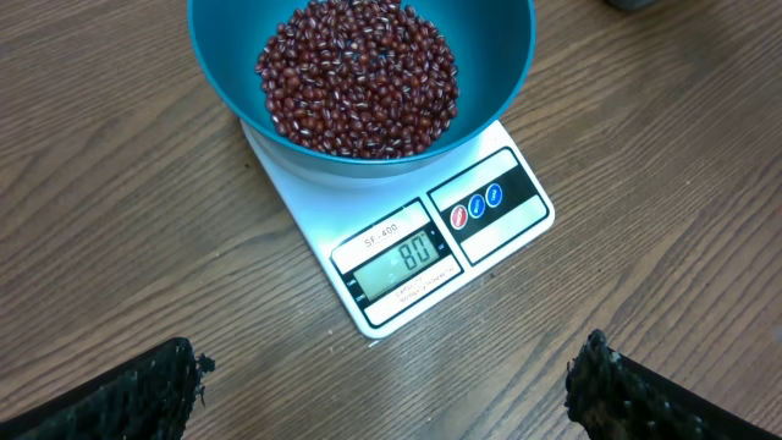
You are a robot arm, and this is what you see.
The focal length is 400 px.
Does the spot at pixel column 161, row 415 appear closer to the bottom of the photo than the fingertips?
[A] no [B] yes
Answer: [B]
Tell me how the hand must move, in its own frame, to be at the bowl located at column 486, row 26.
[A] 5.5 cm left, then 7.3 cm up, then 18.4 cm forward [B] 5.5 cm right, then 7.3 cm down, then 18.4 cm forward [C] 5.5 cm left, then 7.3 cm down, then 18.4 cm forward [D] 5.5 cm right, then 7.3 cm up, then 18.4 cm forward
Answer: [D]
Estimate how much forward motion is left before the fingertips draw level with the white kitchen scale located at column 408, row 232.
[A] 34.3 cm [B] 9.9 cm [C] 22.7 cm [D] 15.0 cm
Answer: [D]
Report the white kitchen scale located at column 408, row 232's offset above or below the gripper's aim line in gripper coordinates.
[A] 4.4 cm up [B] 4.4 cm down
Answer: [B]
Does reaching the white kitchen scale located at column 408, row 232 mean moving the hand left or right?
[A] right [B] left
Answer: [A]
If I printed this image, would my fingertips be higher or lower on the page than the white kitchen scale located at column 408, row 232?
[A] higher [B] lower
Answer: [B]
